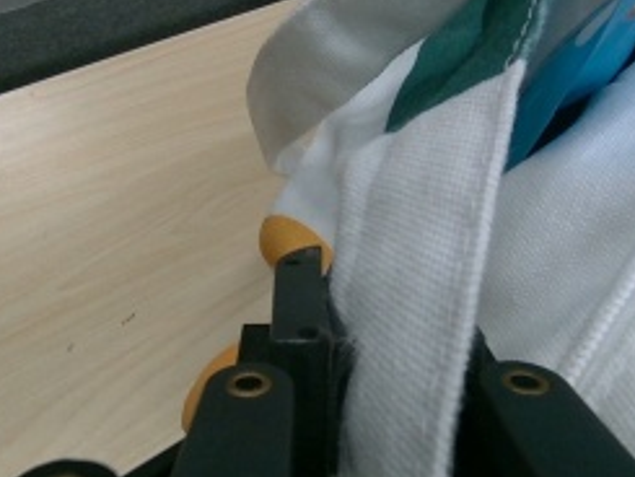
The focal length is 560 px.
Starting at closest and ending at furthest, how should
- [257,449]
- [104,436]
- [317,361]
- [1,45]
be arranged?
[257,449] → [317,361] → [104,436] → [1,45]

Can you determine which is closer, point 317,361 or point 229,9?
point 317,361

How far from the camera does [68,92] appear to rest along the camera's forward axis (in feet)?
1.31

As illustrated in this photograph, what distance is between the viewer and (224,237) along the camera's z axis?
0.34 m

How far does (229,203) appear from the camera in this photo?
0.36 meters

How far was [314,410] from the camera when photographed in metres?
0.08

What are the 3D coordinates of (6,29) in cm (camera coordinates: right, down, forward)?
(-76.7, -51.4, 137.7)

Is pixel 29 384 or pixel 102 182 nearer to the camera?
pixel 29 384

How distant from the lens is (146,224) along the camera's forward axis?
0.34m

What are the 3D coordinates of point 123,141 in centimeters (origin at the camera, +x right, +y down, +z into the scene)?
(-13.1, -6.5, 37.8)

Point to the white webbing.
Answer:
(418, 281)

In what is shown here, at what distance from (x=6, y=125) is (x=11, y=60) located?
44.49 inches

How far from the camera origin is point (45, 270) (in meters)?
0.32

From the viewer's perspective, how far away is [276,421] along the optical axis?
0.206 feet

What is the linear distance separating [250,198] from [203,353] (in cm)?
11.0

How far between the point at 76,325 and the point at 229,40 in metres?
0.26

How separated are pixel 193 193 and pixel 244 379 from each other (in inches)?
11.89

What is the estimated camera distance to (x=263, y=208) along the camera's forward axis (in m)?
0.36
